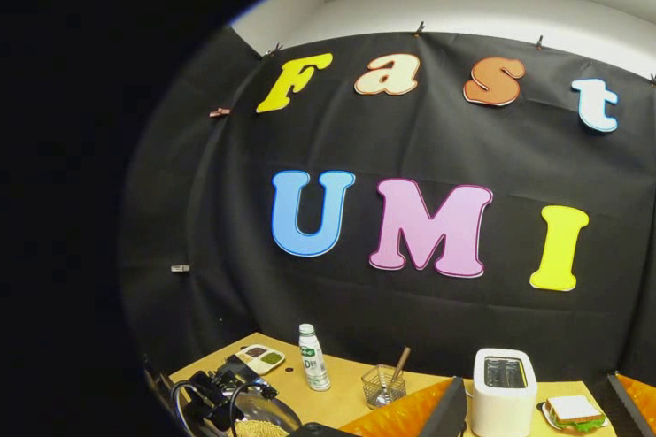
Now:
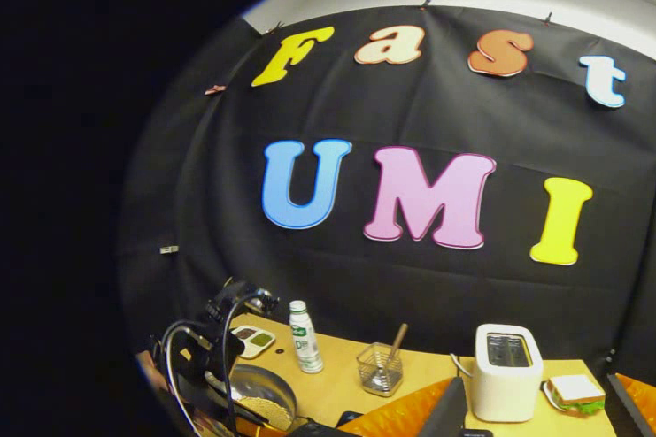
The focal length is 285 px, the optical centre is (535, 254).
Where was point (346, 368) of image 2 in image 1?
[352, 387]
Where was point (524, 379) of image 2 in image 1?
[521, 399]
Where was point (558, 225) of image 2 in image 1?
[556, 252]
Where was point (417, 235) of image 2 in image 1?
[420, 264]
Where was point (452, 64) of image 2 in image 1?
[448, 93]
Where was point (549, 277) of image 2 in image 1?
[549, 302]
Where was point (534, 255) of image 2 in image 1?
[533, 281]
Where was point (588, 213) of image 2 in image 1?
[585, 239]
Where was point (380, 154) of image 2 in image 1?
[382, 186]
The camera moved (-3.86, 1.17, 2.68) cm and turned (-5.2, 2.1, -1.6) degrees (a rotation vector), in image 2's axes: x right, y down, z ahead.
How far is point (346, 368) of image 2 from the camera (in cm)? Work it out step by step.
Match in image 1: (352, 387)
Lens distortion: too large to triangulate
Depth by eye ≈ 55.2 cm
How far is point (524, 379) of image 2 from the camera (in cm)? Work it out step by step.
Match in image 1: (521, 399)
Lens distortion: too large to triangulate
Depth by eye ≈ 46.2 cm
